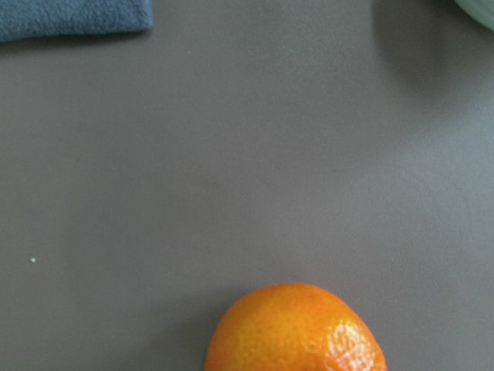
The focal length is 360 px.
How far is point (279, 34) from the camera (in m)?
0.189
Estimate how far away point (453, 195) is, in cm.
18.2
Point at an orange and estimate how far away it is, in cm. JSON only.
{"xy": [293, 331], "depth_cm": 12.5}
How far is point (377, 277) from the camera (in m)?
0.179
